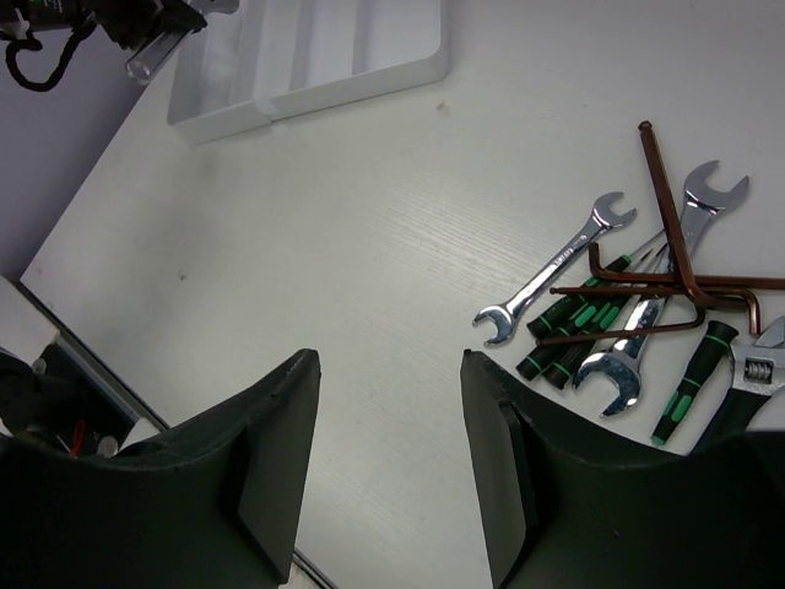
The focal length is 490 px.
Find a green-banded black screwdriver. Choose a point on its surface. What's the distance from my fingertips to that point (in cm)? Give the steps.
Where the fingertips would meet: pixel (388, 360), depth ≈ 14.9 cm
Green-banded black screwdriver: pixel (713, 349), depth ≈ 33.7 cm
Ahead = object depth - fingertip depth = 33.7 - 14.9 = 18.8 cm
Right of the fingertips ≈ 22.9 cm
Down from the fingertips ≈ 1.9 cm
Distance = √(ahead² + right² + down²) = √(18.8² + 22.9² + 1.9²) = 29.7 cm
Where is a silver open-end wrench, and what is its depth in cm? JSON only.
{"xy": [505, 313], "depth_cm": 41.0}
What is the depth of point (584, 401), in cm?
36.8
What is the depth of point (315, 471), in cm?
43.2
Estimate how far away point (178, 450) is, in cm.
7.2
